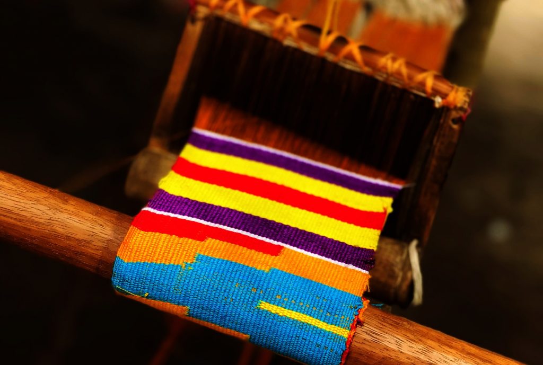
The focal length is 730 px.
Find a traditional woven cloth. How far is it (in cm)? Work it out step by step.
Pixel: (257, 246)
Edges: (132, 226), (370, 265)
Span in the image = √((370 − 132)² + (265 − 226)²) = 241 px
Physical span ≈ 10.0 cm
Distance from the camera = focal length × physical span / span in the image = 730 × 10.0 / 241 = 30.3 cm
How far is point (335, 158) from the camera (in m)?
0.372
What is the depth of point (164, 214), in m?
0.311
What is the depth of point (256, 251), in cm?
30.0
